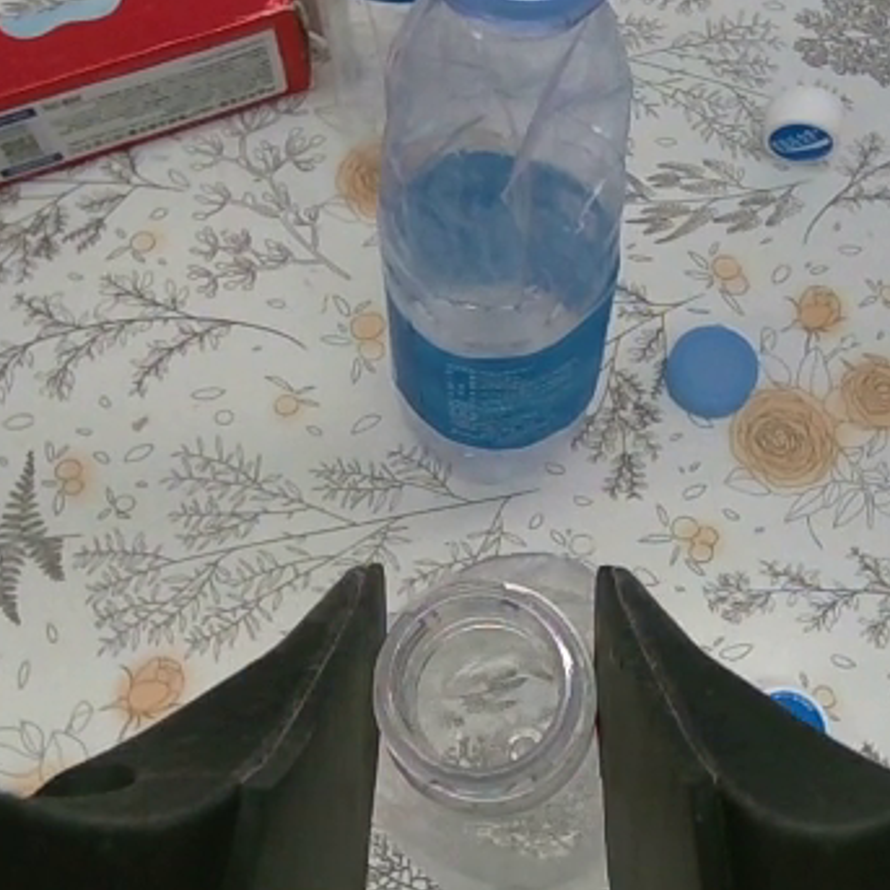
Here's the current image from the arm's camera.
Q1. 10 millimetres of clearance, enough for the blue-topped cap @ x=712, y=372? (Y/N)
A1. N

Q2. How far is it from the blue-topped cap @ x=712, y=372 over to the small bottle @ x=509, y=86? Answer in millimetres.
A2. approximately 195 millimetres

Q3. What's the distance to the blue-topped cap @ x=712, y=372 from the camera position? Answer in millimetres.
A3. approximately 365 millimetres

